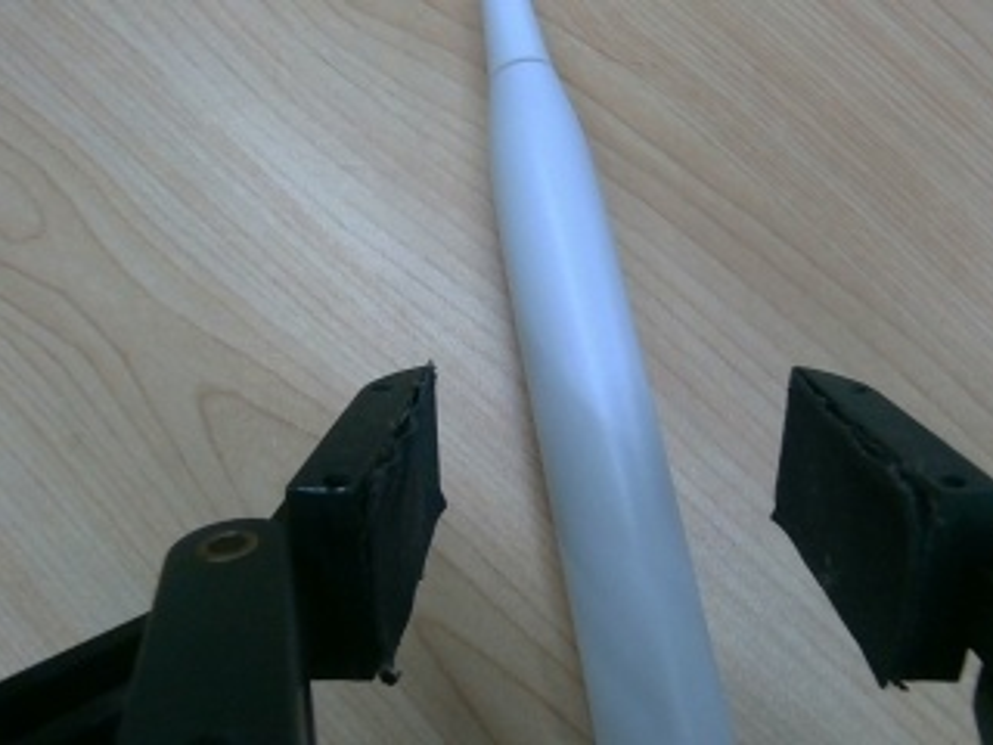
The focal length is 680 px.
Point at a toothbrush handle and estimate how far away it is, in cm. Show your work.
Position in the image: (591, 374)
Edges: (529, 387), (642, 365)
Apparent span = √((642 − 529)² + (387 − 365)²) = 115 px
Actual span ≈ 2.4 cm
Depth = focal length × actual span ÷ apparent span = 680 × 2.4 ÷ 115 = 14.2 cm
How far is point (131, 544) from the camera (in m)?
0.14
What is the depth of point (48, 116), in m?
0.16
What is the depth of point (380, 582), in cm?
7.2
